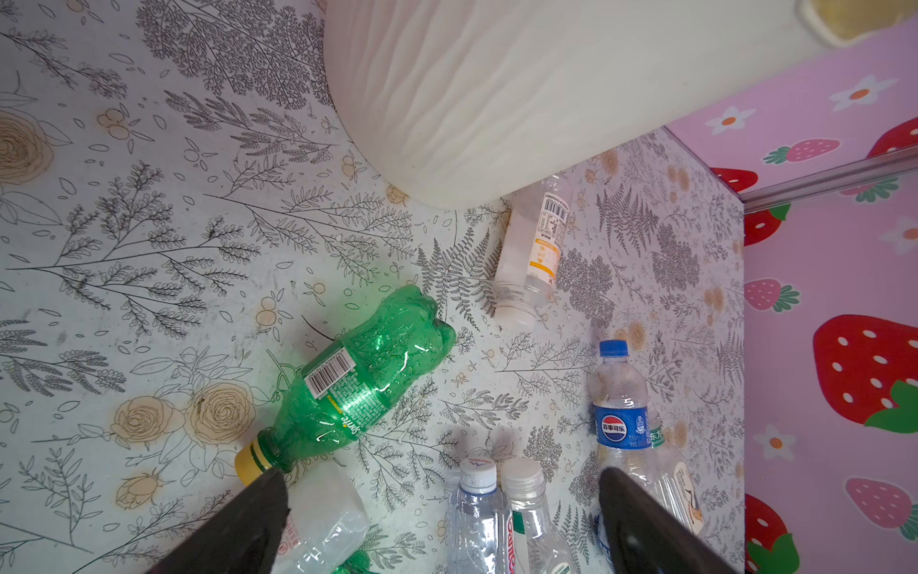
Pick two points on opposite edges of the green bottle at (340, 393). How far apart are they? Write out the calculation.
Real span ≈ 5.7 cm
Edges: (313, 359), (368, 428)
Span in the image = √((368 - 313)² + (428 - 359)²) = 88 px
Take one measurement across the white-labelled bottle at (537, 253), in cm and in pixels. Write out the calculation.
Real span ≈ 5.6 cm
Edges: (502, 245), (559, 258)
Span in the image = √((559 - 502)² + (258 - 245)²) = 58 px
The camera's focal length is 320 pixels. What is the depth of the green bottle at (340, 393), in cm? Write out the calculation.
Distance from the camera = focal length × real span / span in the image = 320 × 5.7 / 88 = 20.7 cm
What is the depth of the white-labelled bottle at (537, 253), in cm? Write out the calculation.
Distance from the camera = focal length × real span / span in the image = 320 × 5.6 / 58 = 30.9 cm
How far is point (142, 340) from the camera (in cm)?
20.3
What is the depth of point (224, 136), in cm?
23.1
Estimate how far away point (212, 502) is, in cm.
21.4
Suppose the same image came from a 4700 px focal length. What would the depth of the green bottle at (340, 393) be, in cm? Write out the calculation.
Distance from the camera = focal length × real span / span in the image = 4700 × 5.7 / 88 = 304.4 cm
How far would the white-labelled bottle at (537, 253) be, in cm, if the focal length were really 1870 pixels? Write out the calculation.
Distance from the camera = focal length × real span / span in the image = 1870 × 5.6 / 58 = 180.6 cm
